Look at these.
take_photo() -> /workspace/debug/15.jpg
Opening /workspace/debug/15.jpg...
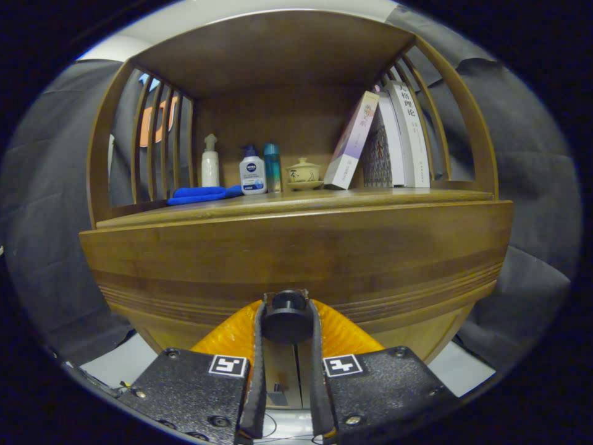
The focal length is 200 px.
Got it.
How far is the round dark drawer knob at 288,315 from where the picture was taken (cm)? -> 10.5 cm.
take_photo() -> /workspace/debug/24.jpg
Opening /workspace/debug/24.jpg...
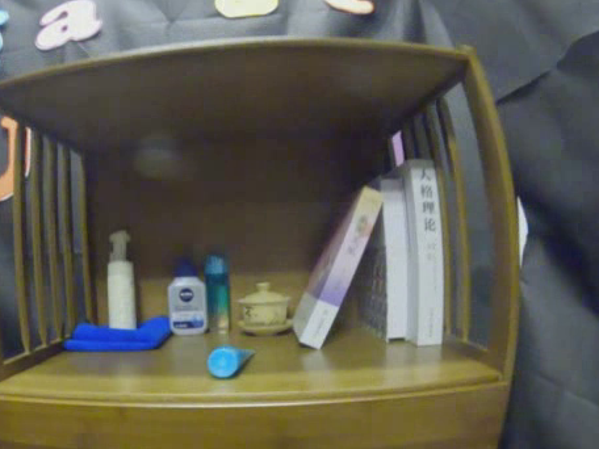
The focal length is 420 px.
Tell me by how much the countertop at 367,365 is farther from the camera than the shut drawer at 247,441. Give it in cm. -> 10.8 cm.
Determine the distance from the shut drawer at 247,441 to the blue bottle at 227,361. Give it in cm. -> 9.6 cm.
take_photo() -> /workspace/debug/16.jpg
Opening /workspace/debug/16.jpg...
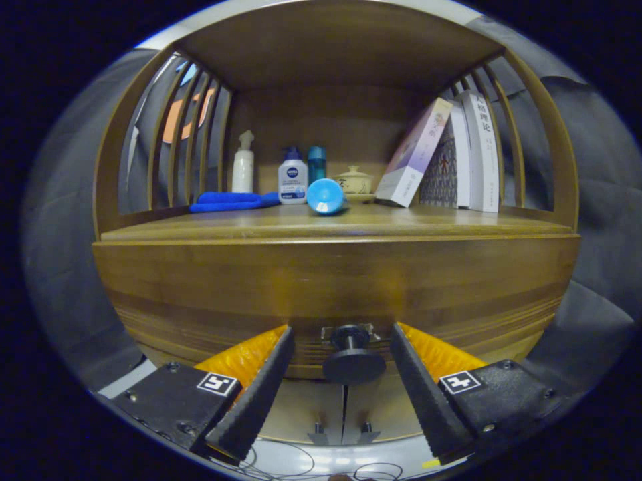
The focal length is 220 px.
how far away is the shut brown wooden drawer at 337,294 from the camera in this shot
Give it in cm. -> 13.1 cm.
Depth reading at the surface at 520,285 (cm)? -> 12.5 cm.
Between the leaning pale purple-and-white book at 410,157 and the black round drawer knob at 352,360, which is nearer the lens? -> The black round drawer knob.
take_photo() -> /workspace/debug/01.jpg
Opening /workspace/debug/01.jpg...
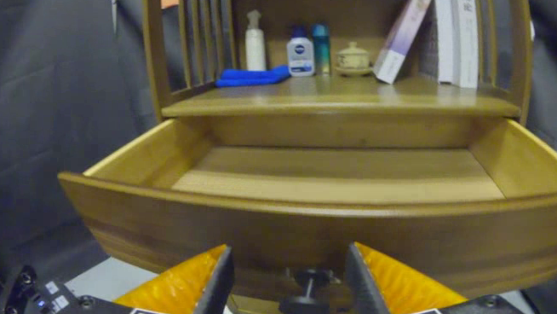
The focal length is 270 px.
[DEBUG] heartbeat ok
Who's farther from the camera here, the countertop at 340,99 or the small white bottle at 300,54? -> The small white bottle.
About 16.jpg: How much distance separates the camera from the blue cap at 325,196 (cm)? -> 17.5 cm.
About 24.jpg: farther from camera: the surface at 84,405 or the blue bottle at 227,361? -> The blue bottle at 227,361.
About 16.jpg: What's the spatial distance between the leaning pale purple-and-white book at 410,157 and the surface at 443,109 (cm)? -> 13.2 cm.
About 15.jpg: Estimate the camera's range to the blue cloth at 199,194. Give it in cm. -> 36.7 cm.
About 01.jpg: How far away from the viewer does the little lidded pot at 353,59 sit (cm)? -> 53.7 cm.
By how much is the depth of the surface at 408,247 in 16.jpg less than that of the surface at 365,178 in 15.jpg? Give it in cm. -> 35.7 cm.
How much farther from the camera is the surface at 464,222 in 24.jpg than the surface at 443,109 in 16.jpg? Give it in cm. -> 24.4 cm.
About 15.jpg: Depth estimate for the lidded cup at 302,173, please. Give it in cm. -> 41.9 cm.
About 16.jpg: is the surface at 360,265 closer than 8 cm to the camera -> No.
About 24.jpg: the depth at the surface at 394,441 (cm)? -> 34.4 cm.
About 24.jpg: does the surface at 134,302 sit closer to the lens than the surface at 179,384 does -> No.
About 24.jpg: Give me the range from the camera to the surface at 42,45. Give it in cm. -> 108.2 cm.
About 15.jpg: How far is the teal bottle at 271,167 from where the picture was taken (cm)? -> 46.7 cm.
